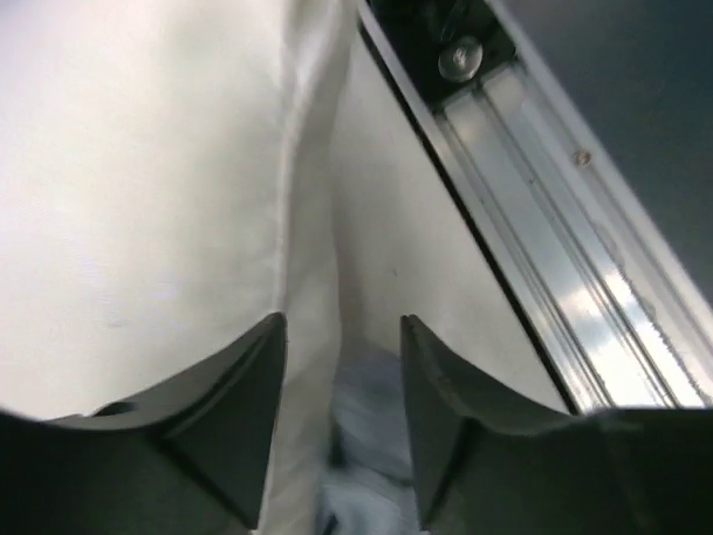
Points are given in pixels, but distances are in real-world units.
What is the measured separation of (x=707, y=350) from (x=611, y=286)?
2.27 inches

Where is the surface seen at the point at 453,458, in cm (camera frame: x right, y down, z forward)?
(1.5, 2.9, 6.9)

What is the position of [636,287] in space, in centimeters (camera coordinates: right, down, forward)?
(16.1, 1.1, 26.2)

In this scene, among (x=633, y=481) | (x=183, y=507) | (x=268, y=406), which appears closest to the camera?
(x=633, y=481)

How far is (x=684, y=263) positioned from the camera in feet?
0.836

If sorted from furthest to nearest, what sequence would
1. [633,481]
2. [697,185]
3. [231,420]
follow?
[697,185]
[231,420]
[633,481]

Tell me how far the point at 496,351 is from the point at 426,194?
0.114 m

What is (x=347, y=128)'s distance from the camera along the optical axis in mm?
347

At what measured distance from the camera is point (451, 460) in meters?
0.070

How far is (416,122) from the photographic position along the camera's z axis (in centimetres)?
32.9

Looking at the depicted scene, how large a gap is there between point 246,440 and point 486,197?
0.243 m

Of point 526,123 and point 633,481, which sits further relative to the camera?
point 526,123

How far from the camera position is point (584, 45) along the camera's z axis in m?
0.293

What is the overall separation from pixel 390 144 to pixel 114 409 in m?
0.288

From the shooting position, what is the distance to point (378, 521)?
29.5 cm

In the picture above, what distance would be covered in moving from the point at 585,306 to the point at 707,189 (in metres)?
0.093

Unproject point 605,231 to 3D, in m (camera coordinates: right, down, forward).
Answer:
(0.149, -0.022, 0.272)

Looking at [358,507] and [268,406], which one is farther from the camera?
[358,507]

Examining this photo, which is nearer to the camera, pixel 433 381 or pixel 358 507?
pixel 433 381

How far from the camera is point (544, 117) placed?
0.968 ft

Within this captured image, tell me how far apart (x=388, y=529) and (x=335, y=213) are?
21.6 cm

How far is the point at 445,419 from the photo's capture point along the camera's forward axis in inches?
2.99

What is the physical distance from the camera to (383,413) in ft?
0.996
